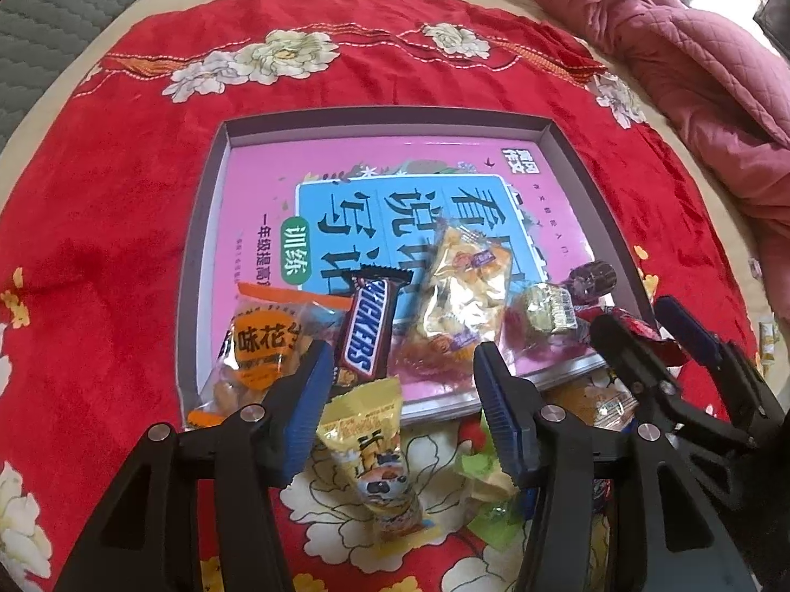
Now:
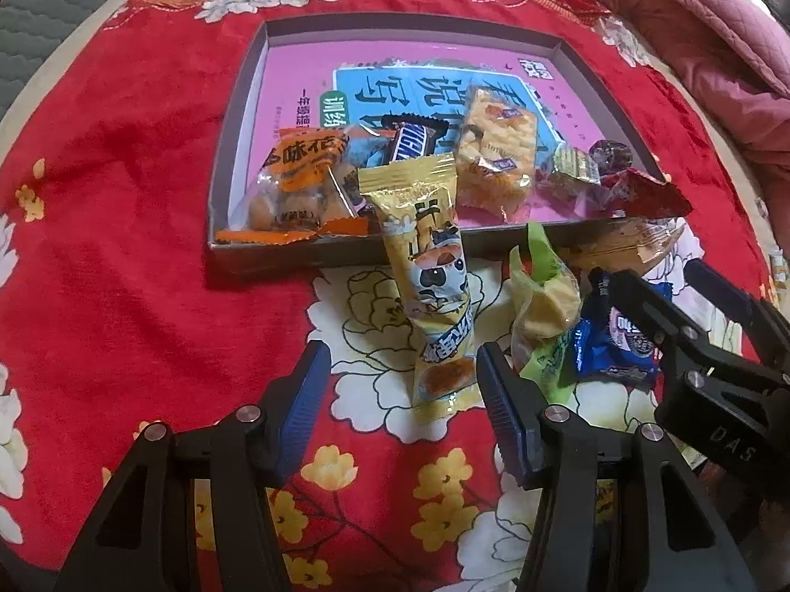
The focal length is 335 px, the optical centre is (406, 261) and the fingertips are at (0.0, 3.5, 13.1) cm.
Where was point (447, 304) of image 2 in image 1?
[392, 502]
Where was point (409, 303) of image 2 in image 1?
[361, 497]
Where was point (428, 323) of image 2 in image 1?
[378, 510]
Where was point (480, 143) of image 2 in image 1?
[443, 309]
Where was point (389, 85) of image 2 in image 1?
[355, 207]
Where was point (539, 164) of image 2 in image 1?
[512, 300]
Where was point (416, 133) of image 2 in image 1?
[374, 300]
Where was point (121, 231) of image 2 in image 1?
[101, 374]
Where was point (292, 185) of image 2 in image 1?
[249, 380]
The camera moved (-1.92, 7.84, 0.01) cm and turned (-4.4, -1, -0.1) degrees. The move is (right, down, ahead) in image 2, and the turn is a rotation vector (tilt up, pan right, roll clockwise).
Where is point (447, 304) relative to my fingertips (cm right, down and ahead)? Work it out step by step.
In image 1: (392, 502)
Lens distortion: too large to triangulate
Estimated depth ≈ 12.4 cm
Right of the camera = (x − centre x) × depth ÷ focal length = (447 − 406) × 12.4 ÷ 335 = 1.5 cm
Down from the camera = (y − centre y) × depth ÷ focal length = (304 − 261) × 12.4 ÷ 335 = 1.6 cm
Offset = (right, down, depth) − fingertips = (1.5, 1.6, 12.4) − (0.0, 3.5, 13.1) = (1.5, -1.9, -0.7) cm
Is that point where the fingertips would close? no
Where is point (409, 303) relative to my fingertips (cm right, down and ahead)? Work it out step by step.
In image 1: (361, 497)
Lens distortion: too large to triangulate
Estimated depth ≈ 12.7 cm
Right of the camera = (x − centre x) × depth ÷ focal length = (409 − 406) × 12.7 ÷ 335 = 0.1 cm
Down from the camera = (y − centre y) × depth ÷ focal length = (303 − 261) × 12.7 ÷ 335 = 1.6 cm
Offset = (right, down, depth) − fingertips = (0.1, 1.6, 12.7) − (0.0, 3.5, 13.1) = (0.1, -1.9, -0.4) cm
Is that point where the fingertips would close? no
